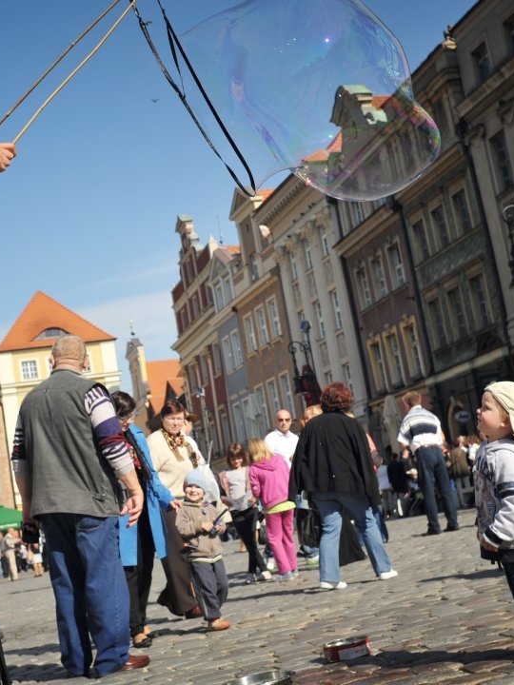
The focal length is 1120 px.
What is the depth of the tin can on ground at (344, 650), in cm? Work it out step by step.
Endpoints: (323, 654), (371, 644)
Actual size ≈ 23.9 cm
Size in the image = sqrt((371 - 323)^2 + (654 - 644)^2) = 49 px
Distance from the camera = focal length * actual size / size in the image = 1120 * 23.9 / 49 = 546.3 cm
